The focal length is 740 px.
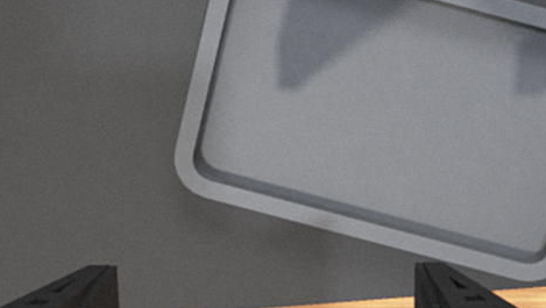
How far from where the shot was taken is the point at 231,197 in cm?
26.4

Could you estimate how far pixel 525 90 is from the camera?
254 millimetres

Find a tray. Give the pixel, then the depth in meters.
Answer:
(398,107), 0.259 meters

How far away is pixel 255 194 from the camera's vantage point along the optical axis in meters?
0.26

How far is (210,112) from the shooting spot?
26.7 cm

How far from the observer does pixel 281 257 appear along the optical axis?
277 mm

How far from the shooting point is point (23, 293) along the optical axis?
291mm

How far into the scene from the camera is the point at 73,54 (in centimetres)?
27.1
